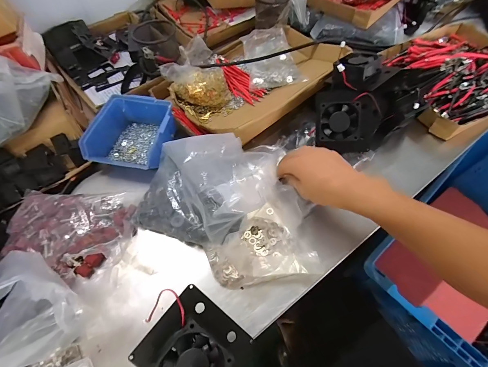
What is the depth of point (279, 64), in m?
0.51
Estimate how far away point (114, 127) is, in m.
0.42
